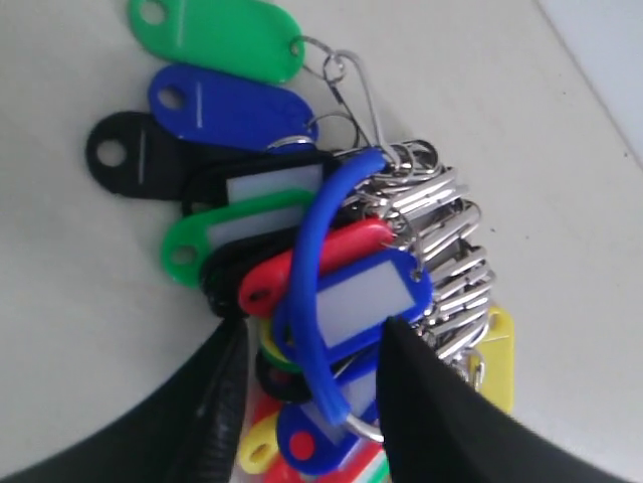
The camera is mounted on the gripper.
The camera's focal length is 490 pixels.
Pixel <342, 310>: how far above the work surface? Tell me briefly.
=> Pixel <342, 310> is 22 mm above the work surface.
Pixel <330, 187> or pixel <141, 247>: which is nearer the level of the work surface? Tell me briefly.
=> Of pixel <330, 187> and pixel <141, 247>, pixel <141, 247> is lower.
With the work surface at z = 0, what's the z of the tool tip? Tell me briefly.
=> To bring its tips level with the work surface, the hand must descend 32 mm.
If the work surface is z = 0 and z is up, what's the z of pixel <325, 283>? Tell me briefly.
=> Relative to the work surface, the height of pixel <325, 283> is 18 mm.
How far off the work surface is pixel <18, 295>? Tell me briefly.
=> Measured up from the work surface, pixel <18, 295> is at 0 mm.
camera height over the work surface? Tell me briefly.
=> The camera is 136 mm above the work surface.
